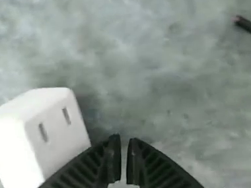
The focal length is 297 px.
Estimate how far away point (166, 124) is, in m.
0.12
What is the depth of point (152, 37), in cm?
11.4
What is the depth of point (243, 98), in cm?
12.1
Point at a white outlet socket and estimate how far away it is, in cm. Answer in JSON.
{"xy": [35, 138], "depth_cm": 9.5}
